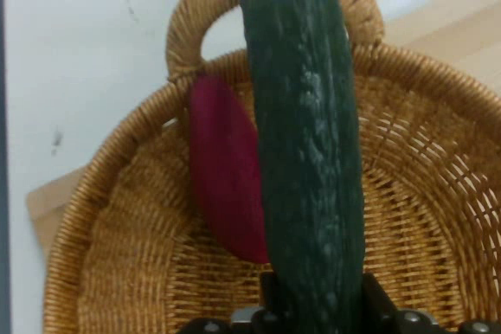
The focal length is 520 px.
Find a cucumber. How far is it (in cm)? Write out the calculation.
Position in the image: (309, 173)
Edges: (262, 190), (360, 179)
Size in pixels = sqrt((360 - 262)^2 + (190 - 179)^2) = 99 px
Physical size: about 2.9 cm
Depth = focal length * physical size / size in pixels = 520 * 2.9 / 99 = 15.2 cm
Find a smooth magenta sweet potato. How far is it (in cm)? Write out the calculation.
Position in the image: (224, 169)
Edges: (216, 76), (232, 252)
Size in pixels = sqrt((232 - 216)^2 + (252 - 76)^2) = 177 px
Physical size: about 9.2 cm
Depth = focal length * physical size / size in pixels = 520 * 9.2 / 177 = 27.0 cm
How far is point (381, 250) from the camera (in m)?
0.311
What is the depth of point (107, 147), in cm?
27.0
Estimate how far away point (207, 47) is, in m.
0.359
